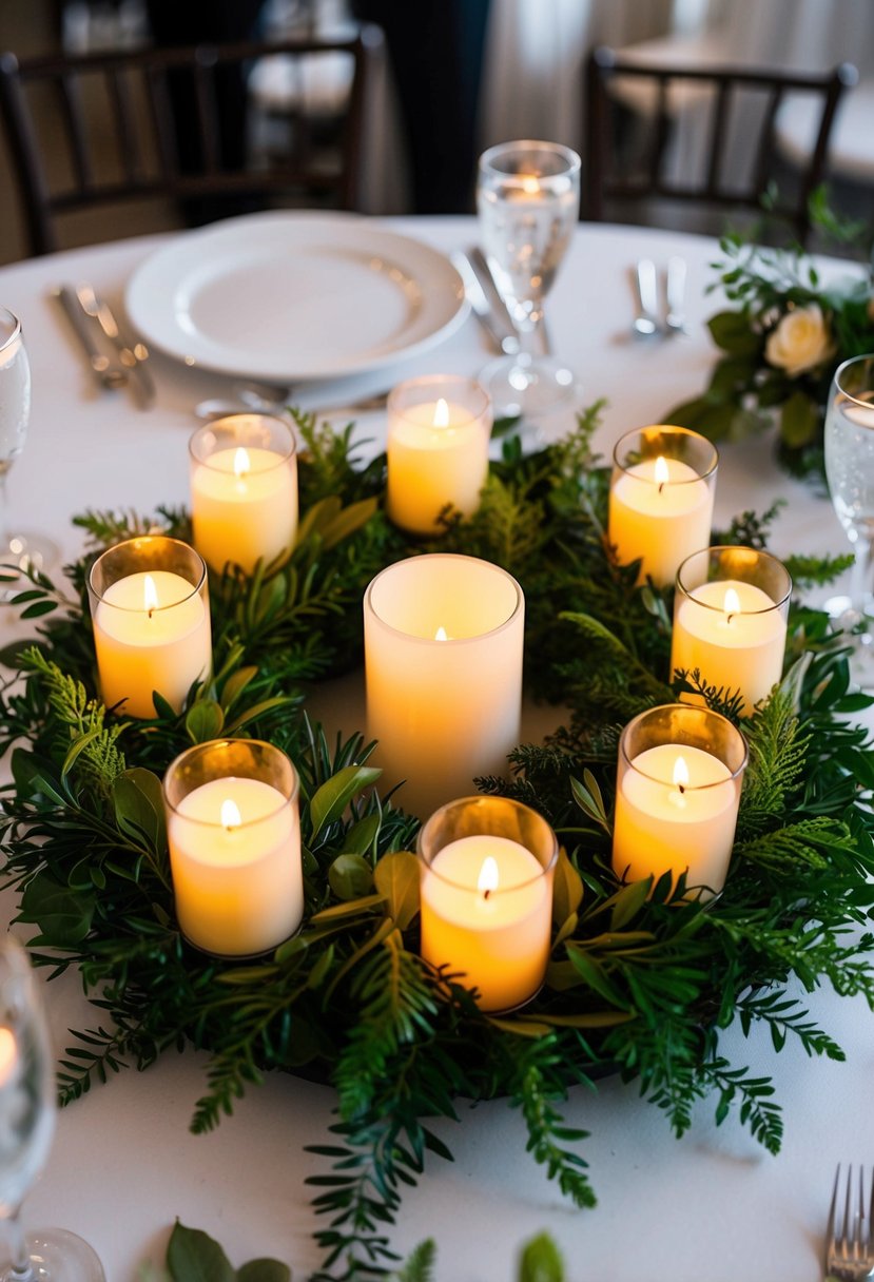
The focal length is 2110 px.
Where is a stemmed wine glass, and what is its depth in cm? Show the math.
Location: (525, 261)
Edges: (525, 415), (528, 141)
Apparent span = √((528 − 525)² + (415 − 141)²) = 274 px
True span ≈ 19.5 cm
Depth = focal length × true span ÷ apparent span = 2110 × 19.5 ÷ 274 = 150.2 cm
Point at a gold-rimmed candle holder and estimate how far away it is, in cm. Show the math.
Location: (487, 896)
Edges: (480, 796), (498, 1009)
Apparent span = √((498 − 480)² + (1009 − 796)²) = 214 px
True span ≈ 10.7 cm
Depth = focal length × true span ÷ apparent span = 2110 × 10.7 ÷ 214 = 105.5 cm
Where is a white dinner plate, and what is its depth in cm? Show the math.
Location: (295, 296)
Edges: (125, 298), (462, 294)
Apparent span = √((462 − 125)² + (298 − 294)²) = 337 px
True span ≈ 25.7 cm
Depth = focal length × true span ÷ apparent span = 2110 × 25.7 ÷ 337 = 160.9 cm
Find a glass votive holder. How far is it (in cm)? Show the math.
Location: (441, 674)
Edges: (433, 809), (449, 556)
Apparent span = √((449 − 433)² + (809 − 556)²) = 254 px
True span ≈ 14.2 cm
Depth = focal length × true span ÷ apparent span = 2110 × 14.2 ÷ 254 = 118.0 cm
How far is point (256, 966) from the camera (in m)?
1.076
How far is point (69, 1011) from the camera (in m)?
1.115
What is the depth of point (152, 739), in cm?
117.7
